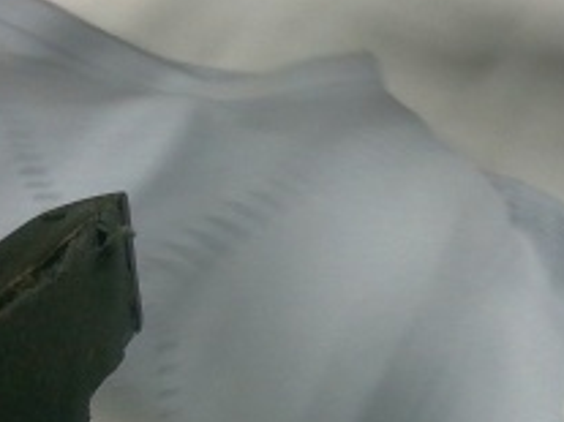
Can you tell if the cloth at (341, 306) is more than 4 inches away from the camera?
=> Yes.
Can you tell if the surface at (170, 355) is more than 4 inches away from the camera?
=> Yes.
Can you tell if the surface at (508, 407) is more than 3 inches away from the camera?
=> Yes.
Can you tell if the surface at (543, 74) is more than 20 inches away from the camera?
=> No.
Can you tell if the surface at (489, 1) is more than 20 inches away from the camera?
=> No.
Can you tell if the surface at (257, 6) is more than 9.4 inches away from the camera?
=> Yes.
